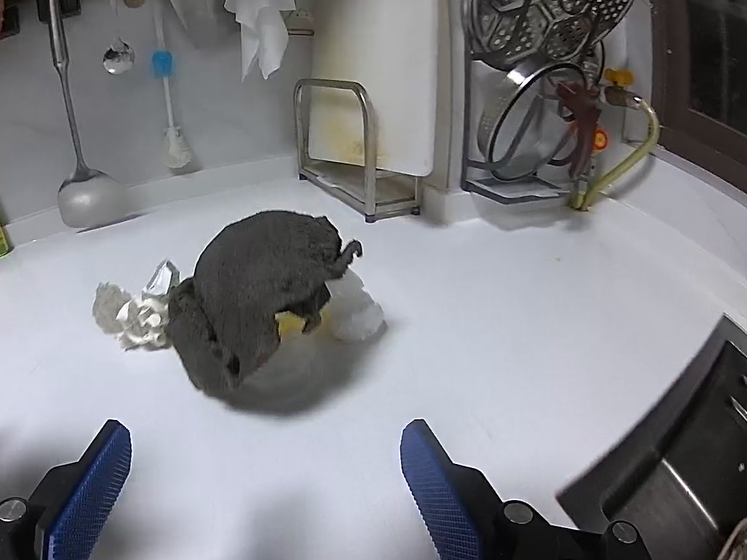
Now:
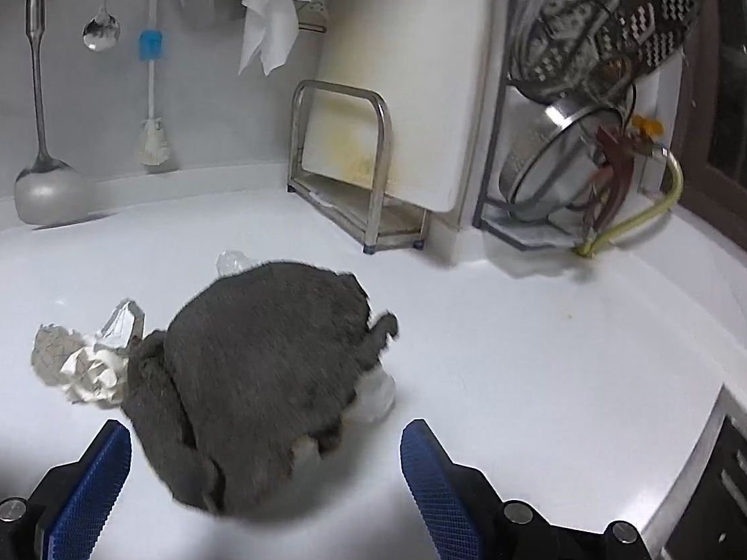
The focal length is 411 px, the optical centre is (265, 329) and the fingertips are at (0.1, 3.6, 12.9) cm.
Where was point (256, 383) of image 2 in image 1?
[253, 282]
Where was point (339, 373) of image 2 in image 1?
[310, 273]
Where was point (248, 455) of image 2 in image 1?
[252, 338]
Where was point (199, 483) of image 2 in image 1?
[221, 370]
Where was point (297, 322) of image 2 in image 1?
[281, 245]
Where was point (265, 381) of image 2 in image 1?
[258, 279]
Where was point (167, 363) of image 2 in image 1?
[196, 295]
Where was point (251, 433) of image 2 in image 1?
[252, 317]
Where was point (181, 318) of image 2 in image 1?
[203, 257]
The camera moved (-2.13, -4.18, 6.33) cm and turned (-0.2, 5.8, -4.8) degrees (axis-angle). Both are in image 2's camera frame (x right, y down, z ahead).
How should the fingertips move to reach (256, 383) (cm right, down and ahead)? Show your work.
In image 1: (253, 282)
Lens distortion: small
With the camera's turn undone = (253, 282) rotated by (0.2, -5.8, 4.8) degrees = (215, 278)
Disparity in y = 278 - 383 = -105 px
Pixels from centre = 278 - 329 = -51 px
Depth = (focal length · move down - pixels from centre · move ahead) / disparity = (411 · (-4.18) - (-51) · 6.33) / (-105) = (-1717.98 - (-322.83)) / (-105) = -1395.15 / (-105) = 13.3 cm
Right of the camera = (x - centre x) · depth / focal length = (256 - 265) · 13.3 / 411 = -0.3 cm
Down from the camera = (y - centre y) · depth / focal length = (383 - 329) · 13.3 / 411 = 1.7 cm
From the fingertips = (right, down, depth) - fingertips = (-0.3, 1.7, 13.3) - (0.1, 3.6, 12.9) = (-0.4, -1.9, 0.4) cm
Is that point where the fingertips would close? maybe
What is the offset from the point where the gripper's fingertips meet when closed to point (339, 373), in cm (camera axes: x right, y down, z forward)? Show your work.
In image 1: (310, 273)
Lens distortion: small
With the camera's turn undone = (310, 273) rotated by (0.2, -5.8, 4.8) degrees = (273, 274)
Disparity in y = 274 - 373 = -99 px
Pixels from centre = 274 - 329 = -55 px
Depth = (focal length · move down - pixels from centre · move ahead) / disparity = (411 · (-4.18) - (-55) · 6.33) / (-99) = (-1717.98 - (-348.15)) / (-99) = -1369.83 / (-99) = 13.8 cm
Right of the camera = (x - centre x) · depth / focal length = (339 - 265) · 13.8 / 411 = 2.5 cm
Down from the camera = (y - centre y) · depth / focal length = (373 - 329) · 13.8 / 411 = 1.5 cm
From the fingertips = (right, down, depth) - fingertips = (2.5, 1.5, 13.8) - (0.1, 3.6, 12.9) = (2.4, -2.1, 0.9) cm
Is that point where the fingertips would close? no
